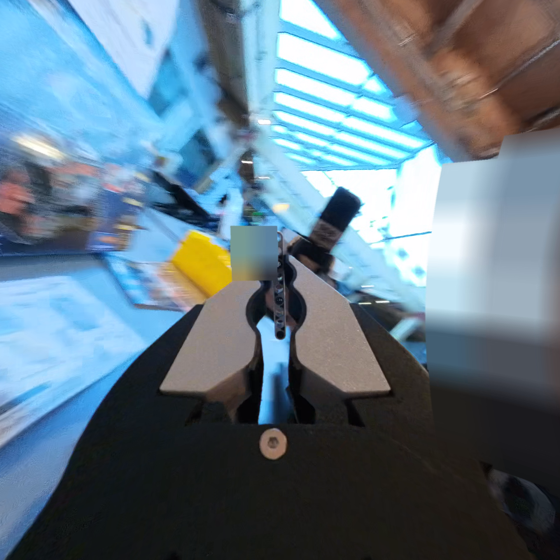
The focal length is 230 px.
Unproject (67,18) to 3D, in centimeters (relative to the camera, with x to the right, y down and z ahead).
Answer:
(-17.6, -21.7, 19.4)

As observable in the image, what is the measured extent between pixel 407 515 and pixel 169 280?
0.554m

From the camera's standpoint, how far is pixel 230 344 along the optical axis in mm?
78

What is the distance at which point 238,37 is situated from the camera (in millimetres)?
4176

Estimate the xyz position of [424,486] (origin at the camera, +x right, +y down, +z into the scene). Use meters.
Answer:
(0.027, 0.039, 0.044)

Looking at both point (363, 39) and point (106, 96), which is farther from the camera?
point (363, 39)

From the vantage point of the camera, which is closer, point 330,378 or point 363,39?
point 330,378

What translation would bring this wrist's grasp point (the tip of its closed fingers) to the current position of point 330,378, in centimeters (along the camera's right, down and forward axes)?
(1.5, 4.2, -8.6)

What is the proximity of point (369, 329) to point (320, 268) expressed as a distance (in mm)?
147

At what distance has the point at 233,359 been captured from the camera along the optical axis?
2.87 inches

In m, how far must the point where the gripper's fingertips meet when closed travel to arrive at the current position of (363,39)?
3.000

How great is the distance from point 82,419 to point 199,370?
0.630 feet

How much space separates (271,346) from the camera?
2.433 ft

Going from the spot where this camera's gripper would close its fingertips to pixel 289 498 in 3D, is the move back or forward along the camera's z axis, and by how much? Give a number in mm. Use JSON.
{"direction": "back", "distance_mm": 110}

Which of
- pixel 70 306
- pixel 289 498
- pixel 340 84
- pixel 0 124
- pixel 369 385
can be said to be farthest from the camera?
pixel 340 84

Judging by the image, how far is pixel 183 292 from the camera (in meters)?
0.532

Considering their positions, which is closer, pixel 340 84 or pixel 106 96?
pixel 106 96

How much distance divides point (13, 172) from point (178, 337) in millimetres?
247

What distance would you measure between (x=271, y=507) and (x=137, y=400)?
0.139ft

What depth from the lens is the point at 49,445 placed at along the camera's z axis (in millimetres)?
157

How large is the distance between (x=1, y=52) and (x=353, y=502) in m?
0.310

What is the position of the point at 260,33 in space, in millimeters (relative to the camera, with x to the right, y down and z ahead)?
(-335, -4132, 3942)

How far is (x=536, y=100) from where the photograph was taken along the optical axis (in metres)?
2.037

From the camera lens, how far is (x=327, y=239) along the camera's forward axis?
0.323 meters

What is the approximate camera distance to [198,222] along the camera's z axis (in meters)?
4.798

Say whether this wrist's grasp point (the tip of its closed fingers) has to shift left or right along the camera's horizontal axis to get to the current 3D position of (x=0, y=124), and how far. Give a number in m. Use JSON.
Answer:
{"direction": "left", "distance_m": 0.210}

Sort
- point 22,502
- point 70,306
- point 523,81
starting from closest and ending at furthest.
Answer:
point 22,502
point 70,306
point 523,81
